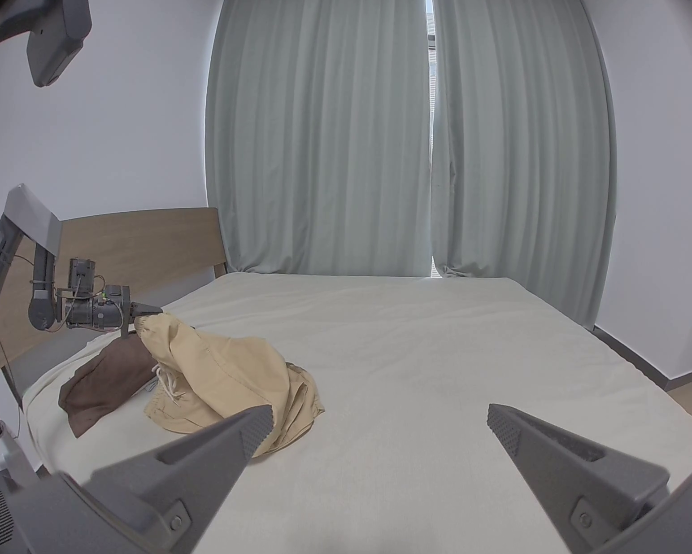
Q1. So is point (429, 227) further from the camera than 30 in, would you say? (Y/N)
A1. Y.

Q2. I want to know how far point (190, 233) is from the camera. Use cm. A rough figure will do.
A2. 131 cm.

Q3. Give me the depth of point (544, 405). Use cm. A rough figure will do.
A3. 33 cm.

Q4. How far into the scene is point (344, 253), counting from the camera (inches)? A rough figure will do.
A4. 59 in.

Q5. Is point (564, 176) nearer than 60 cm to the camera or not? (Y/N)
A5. N.

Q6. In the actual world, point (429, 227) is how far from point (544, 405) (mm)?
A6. 1163 mm.

